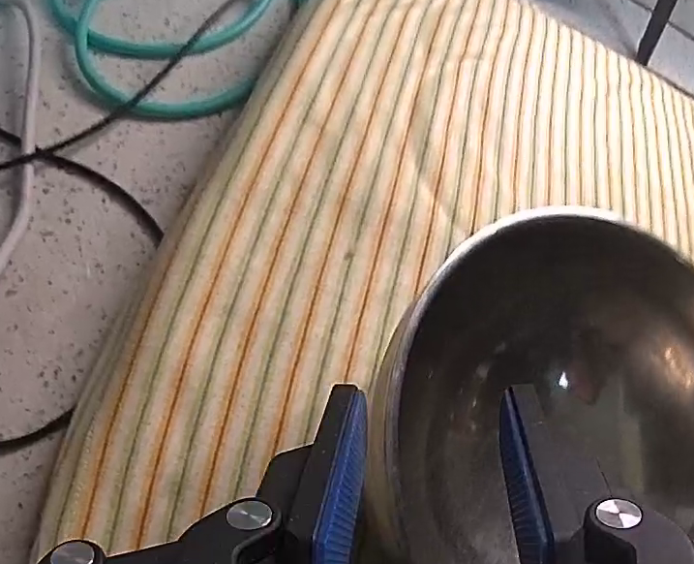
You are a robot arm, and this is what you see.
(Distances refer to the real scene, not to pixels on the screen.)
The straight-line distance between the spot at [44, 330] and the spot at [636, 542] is 20.7 centimetres.
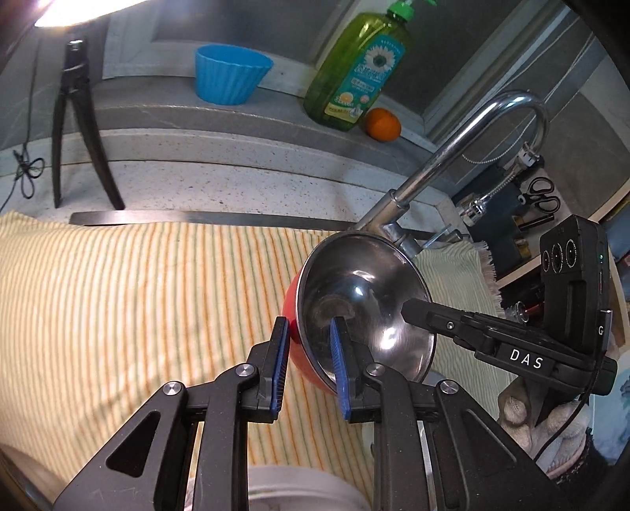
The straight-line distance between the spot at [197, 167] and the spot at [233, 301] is 21.2 centimetres.
